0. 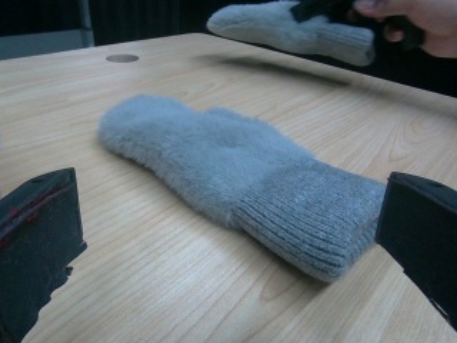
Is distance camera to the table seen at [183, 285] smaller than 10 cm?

No

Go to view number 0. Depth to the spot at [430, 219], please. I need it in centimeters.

7.8

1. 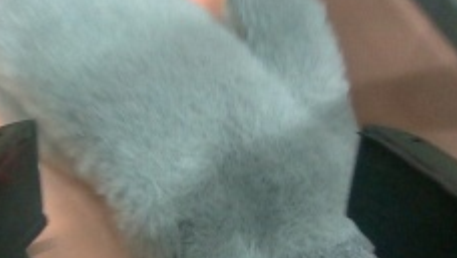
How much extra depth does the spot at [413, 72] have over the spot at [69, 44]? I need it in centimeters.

3.4

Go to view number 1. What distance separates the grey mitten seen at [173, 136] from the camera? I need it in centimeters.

13.4

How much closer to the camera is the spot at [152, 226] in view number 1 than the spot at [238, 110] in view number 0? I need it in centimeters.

20.8

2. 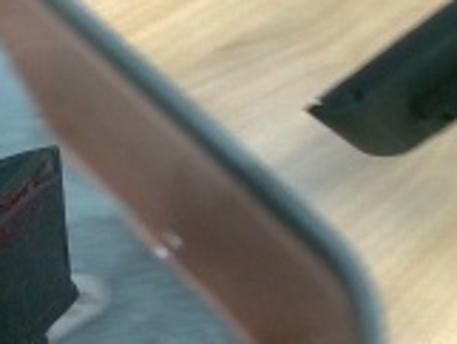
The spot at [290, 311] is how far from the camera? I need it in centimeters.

19.6

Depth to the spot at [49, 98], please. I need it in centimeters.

26.2

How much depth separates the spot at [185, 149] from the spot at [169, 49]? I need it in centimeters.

12.9

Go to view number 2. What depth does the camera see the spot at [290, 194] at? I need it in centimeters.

17.2

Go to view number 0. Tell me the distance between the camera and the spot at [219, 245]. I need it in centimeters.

17.2

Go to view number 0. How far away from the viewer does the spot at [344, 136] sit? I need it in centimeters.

30.3

